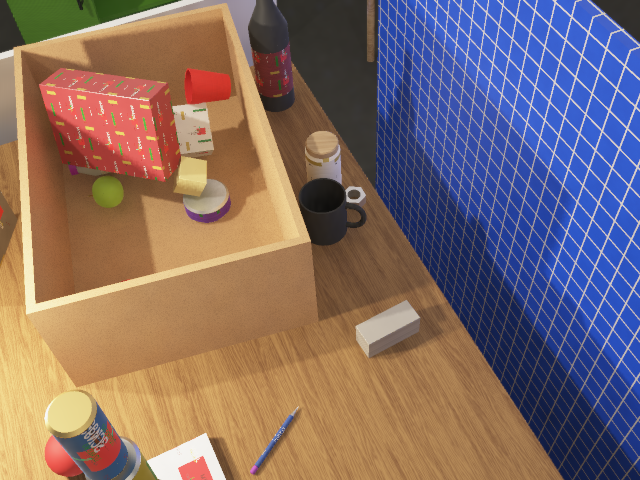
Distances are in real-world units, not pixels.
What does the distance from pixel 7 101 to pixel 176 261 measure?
0.55 meters

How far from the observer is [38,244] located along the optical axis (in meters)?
1.11

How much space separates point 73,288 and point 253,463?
1.484 ft

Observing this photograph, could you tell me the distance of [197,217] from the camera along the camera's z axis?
4.432 ft

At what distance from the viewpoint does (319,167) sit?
130.1 cm

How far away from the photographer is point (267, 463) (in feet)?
3.57

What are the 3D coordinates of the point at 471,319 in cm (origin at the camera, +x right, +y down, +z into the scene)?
(37.1, 19.5, 181.7)

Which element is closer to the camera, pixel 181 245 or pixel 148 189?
pixel 181 245

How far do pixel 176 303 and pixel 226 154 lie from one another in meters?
0.47

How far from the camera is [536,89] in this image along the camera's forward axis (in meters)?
1.19

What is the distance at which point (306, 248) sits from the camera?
1.07 meters

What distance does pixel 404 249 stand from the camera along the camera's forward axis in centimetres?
131.1

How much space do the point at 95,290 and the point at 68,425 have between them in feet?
1.00

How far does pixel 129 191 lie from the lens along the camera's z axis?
1423 millimetres

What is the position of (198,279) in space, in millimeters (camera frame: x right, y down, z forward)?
(-172, 56, 1051)

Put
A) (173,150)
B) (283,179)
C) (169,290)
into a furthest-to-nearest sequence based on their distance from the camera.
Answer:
(173,150)
(283,179)
(169,290)

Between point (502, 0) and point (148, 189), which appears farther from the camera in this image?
point (148, 189)
